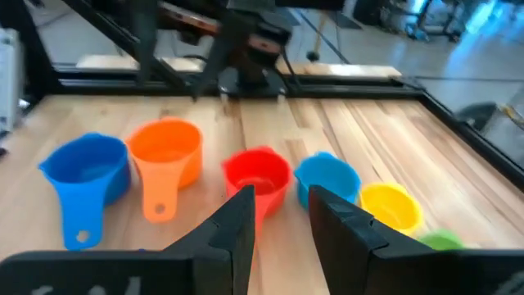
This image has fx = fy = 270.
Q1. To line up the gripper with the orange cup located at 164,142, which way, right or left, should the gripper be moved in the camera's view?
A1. left

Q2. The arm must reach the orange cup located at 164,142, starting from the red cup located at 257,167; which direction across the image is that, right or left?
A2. left

